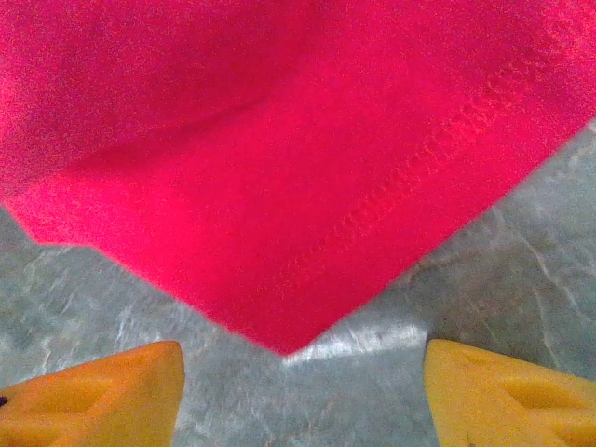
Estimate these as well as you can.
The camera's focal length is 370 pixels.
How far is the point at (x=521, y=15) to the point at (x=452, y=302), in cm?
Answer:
6.1
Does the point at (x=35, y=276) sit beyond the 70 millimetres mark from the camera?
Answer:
yes
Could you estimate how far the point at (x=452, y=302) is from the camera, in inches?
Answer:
3.4
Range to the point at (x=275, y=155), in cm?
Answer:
8.9
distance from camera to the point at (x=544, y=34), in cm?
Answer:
6.6
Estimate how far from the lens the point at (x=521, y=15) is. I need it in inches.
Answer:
2.6
